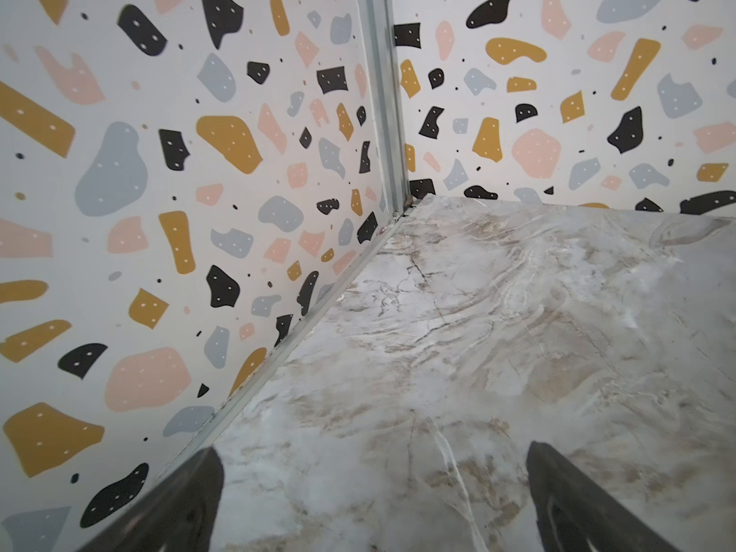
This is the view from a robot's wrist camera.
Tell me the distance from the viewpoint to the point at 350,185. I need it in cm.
roughly 44.5 cm

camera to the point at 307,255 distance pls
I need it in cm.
roughly 39.7 cm

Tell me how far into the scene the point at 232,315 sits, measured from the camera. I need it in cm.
roughly 32.0 cm

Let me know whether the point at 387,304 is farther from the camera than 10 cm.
yes

